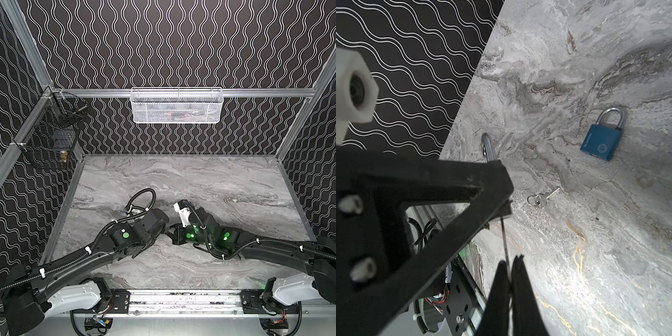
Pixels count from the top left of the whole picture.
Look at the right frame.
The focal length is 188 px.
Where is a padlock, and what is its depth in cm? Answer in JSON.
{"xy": [602, 142], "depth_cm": 22.3}
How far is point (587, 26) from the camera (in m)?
0.299
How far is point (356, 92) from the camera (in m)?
0.113
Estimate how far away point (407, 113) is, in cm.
50.8
